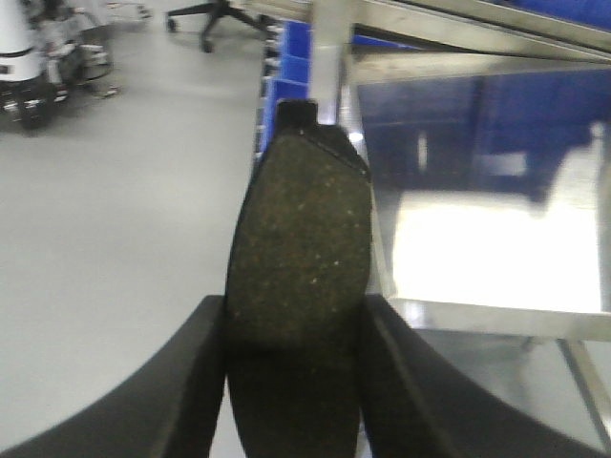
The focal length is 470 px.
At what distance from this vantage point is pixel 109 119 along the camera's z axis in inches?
81.34

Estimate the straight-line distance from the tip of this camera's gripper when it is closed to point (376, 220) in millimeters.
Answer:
348

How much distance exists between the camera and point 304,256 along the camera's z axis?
112mm

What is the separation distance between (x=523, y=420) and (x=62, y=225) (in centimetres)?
170.2

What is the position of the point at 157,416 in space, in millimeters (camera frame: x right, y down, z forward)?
(-20, 30, 68)

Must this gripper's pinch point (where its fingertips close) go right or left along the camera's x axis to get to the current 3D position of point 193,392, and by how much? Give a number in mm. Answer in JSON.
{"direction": "left", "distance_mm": 17}

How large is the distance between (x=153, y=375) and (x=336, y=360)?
0.05 metres

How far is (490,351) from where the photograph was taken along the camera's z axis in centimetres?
132.3

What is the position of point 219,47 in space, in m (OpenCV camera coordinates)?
(-0.427, -0.917, 2.683)

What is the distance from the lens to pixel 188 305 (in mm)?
1357

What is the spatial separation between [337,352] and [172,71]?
252.5cm

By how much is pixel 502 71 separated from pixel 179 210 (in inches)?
46.49

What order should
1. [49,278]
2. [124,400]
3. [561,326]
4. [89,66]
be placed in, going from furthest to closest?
[89,66], [49,278], [561,326], [124,400]

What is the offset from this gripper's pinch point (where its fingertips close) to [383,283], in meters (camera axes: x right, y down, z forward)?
(0.077, 0.036, 0.289)

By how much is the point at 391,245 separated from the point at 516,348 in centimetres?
108.2

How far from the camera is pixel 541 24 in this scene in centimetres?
82.9

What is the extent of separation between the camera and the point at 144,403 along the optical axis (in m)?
0.07

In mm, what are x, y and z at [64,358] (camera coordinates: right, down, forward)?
(-586, 383, 1210)

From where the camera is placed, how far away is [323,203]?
11.1 cm

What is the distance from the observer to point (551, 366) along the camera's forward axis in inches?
51.53

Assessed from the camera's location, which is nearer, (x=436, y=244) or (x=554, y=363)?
(x=436, y=244)

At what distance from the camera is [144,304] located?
1.35m

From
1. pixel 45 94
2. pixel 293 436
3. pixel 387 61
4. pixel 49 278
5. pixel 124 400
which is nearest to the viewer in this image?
pixel 124 400

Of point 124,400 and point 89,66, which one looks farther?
point 89,66

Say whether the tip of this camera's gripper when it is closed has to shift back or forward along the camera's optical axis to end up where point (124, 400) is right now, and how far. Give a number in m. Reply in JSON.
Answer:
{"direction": "back", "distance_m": 0.048}

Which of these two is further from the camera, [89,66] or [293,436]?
[89,66]

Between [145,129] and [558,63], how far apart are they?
64.48 inches
